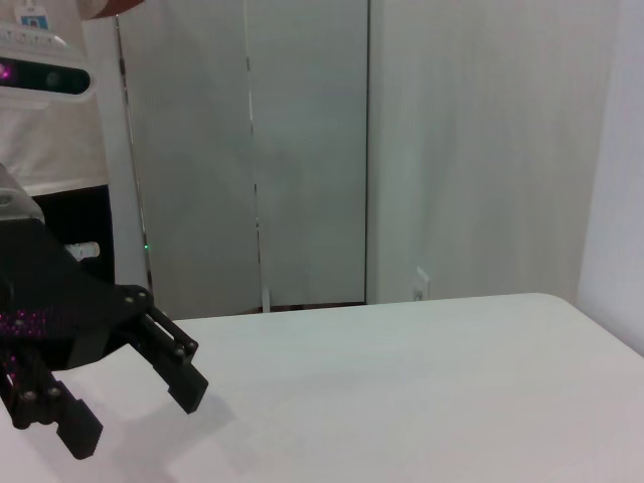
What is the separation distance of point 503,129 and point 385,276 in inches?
36.59

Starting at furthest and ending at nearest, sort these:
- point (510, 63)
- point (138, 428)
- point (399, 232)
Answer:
point (399, 232) → point (510, 63) → point (138, 428)

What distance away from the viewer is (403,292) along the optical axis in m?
1.810

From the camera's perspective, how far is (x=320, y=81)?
1.937 metres

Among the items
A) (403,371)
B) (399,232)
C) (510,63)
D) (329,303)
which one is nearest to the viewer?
(403,371)

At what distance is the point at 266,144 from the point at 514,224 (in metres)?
1.092

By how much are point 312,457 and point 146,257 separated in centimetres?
179.3

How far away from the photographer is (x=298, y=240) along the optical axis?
2.145m

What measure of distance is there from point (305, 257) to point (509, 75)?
3.989ft

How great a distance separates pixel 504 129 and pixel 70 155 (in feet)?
2.614

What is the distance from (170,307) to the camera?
7.245 ft

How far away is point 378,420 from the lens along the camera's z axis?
0.498 m

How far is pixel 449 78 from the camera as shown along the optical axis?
133.3cm

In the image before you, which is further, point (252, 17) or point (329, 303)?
point (329, 303)

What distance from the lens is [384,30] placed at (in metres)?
1.739

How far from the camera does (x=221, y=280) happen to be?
86.02 inches

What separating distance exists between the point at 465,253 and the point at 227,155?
3.195 ft

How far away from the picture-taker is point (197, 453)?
454 mm

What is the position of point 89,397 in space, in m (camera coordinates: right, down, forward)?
(-0.202, 0.130, 0.518)

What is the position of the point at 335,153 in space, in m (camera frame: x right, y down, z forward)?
(0.023, -0.301, 2.027)

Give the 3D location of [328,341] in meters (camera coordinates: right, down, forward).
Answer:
(0.000, 0.099, 0.617)

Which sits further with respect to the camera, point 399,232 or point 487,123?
point 399,232

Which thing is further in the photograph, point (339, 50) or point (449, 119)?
point (339, 50)
